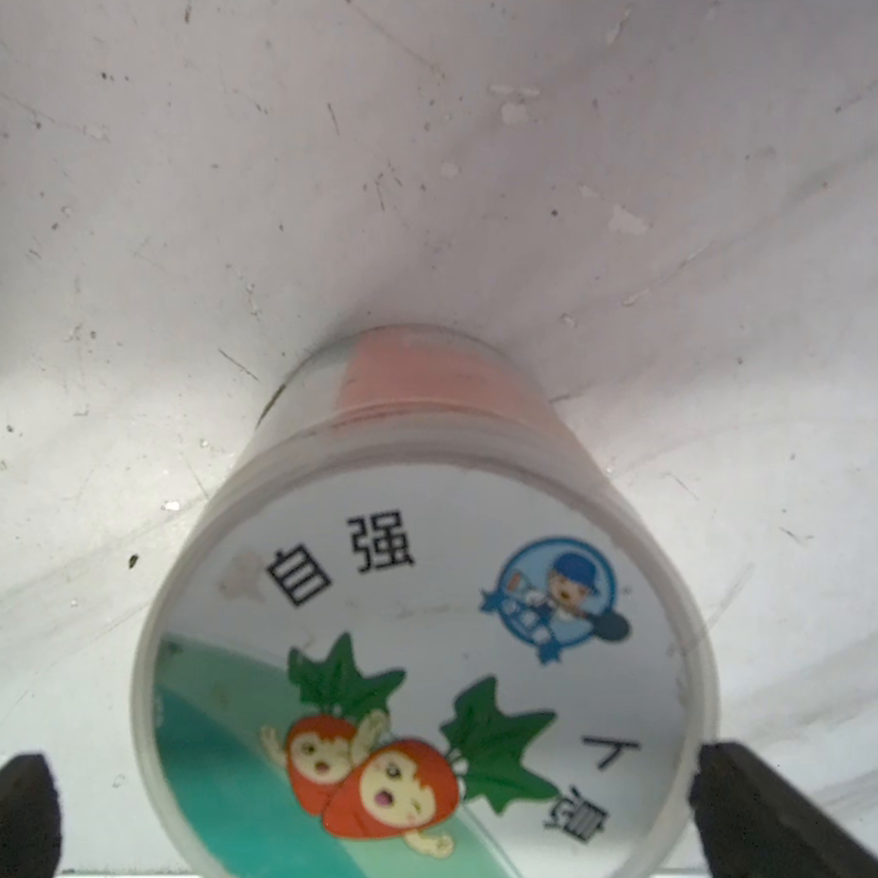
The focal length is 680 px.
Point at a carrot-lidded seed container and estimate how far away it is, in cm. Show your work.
Position in the image: (424, 680)
Edge pixels: (196, 528), (686, 824)
Span in pixels = √((686 − 196)² + (824 − 528)²) = 572 px
Physical span ≈ 8.1 cm
Distance = focal length × physical span ÷ span in pixels = 680 × 8.1 ÷ 572 = 9.6 cm
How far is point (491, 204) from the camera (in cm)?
16.0
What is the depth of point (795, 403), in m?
0.169
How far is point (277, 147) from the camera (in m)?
0.158
